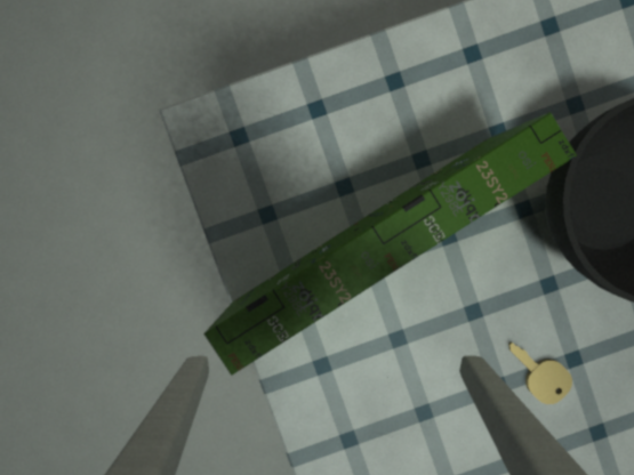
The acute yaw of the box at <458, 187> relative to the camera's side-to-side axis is 33 degrees.
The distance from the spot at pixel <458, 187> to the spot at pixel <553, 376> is 14.5 centimeters.
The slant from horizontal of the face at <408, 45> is 0 degrees.
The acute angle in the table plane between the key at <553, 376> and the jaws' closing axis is 44 degrees.
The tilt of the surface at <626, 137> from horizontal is 49 degrees.
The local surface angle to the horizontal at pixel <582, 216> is 0 degrees.
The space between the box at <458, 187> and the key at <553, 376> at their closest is 8.8 centimeters.
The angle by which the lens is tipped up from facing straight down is 4 degrees.
